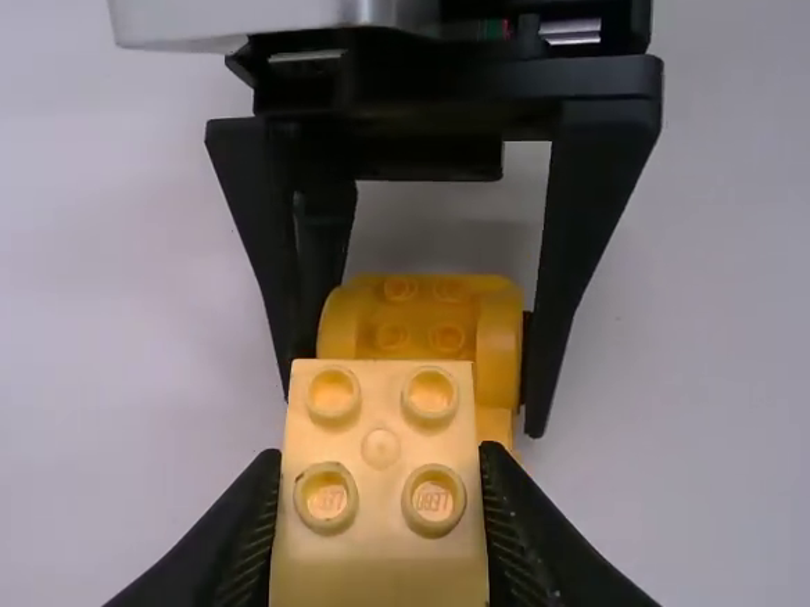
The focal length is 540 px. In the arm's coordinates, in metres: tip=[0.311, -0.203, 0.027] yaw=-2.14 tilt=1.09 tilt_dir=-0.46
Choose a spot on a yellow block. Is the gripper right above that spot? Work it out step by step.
Yellow block: pixel (380, 566)
Spot straight below the gripper: (380, 475)
Error right in the image ~ 0.002 m
Error up in the image ~ -0.016 m
Image right, in the arm's axes = (cos(yaw), sin(yaw)) = (cos(-2.14), sin(-2.14)) = (-0.539, -0.842)
Image up, in the arm's axes = (-sin(yaw), cos(yaw)) = (0.842, -0.539)
Move = error right * image right + error up * image up = 0.002 * (-0.539, -0.842) + (-0.016) * (0.842, -0.539) = (-0.015, 0.007) m
Goal = tip + move = (0.311, -0.203) + (-0.015, 0.007) = (0.296, -0.196) m
Distance to move = sqrt((-0.015)**2 + 0.007**2) = 0.017 m
Lined up (within 0.02 m)? 0.017 < 0.02, so yes
